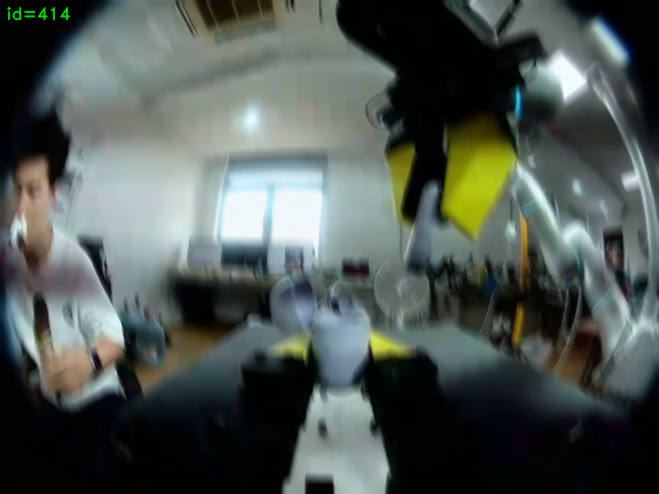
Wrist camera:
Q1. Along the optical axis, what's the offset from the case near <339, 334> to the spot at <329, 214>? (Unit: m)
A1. Approximately 2.84m

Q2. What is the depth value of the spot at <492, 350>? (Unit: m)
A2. Approximately 0.38m

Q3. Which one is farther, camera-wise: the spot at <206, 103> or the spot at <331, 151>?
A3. The spot at <331, 151>

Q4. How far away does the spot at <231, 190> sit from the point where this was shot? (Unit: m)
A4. Approximately 3.04m

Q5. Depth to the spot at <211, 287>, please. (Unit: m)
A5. Approximately 2.73m

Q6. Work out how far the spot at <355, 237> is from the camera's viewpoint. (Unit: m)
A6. Approximately 2.88m

